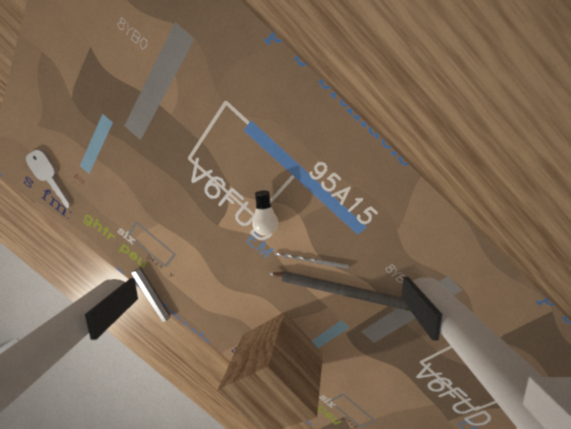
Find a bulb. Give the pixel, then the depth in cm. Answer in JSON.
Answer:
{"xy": [264, 214], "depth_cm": 20.1}

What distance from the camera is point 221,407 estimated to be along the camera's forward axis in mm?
332

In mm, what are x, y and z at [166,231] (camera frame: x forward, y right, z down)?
(249, -112, 16)

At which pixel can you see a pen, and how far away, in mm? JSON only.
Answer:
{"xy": [342, 290], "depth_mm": 221}

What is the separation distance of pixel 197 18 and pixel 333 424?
0.402 metres

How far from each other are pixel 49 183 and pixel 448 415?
17.54 inches

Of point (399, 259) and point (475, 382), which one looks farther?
point (475, 382)

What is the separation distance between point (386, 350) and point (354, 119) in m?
0.207

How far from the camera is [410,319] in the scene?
227 mm

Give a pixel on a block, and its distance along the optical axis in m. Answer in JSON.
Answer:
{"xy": [275, 375], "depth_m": 0.201}

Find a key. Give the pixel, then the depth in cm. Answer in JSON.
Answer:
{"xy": [46, 172], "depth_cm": 24.8}

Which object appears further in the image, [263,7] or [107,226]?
[107,226]

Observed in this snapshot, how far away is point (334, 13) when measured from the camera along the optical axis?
16.2 centimetres

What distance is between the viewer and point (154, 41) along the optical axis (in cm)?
18.9

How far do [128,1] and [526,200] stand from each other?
11.99 inches

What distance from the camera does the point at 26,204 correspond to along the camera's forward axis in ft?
0.905

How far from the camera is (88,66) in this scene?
0.206 m

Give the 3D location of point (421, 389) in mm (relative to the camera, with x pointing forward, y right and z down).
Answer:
(252, 130, 167)

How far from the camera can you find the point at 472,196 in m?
0.183

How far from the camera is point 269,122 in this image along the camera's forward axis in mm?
193

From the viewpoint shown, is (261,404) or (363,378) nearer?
(261,404)
